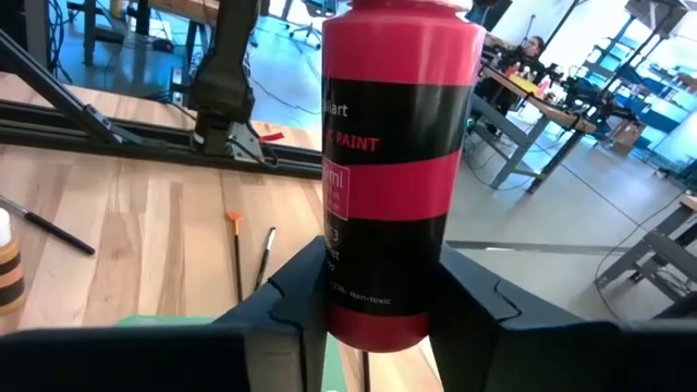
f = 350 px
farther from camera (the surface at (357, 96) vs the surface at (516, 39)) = the surface at (516, 39)
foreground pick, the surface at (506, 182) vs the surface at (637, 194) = the surface at (506, 182)
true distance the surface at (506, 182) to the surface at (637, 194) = 2.41 m
